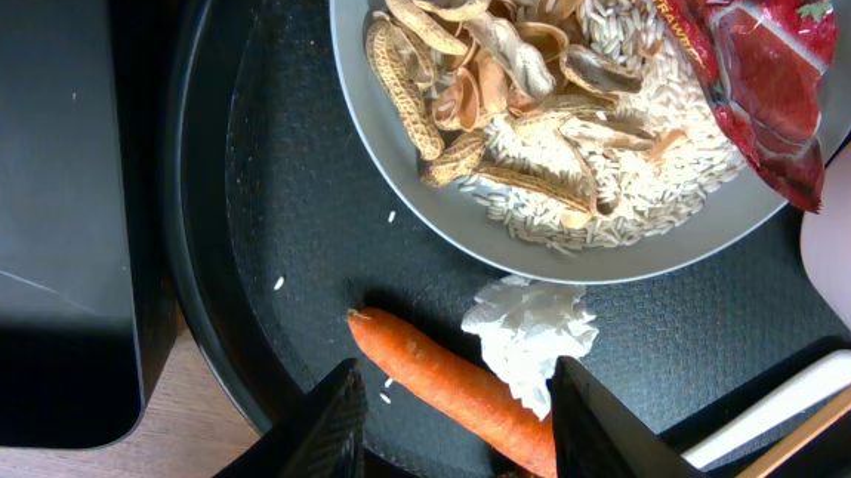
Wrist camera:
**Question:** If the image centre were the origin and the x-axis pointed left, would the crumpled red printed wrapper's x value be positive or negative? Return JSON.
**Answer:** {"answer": "negative"}

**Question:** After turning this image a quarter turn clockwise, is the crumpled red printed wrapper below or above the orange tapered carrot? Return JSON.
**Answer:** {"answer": "below"}

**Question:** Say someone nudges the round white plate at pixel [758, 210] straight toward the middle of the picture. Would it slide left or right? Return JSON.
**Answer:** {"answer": "left"}

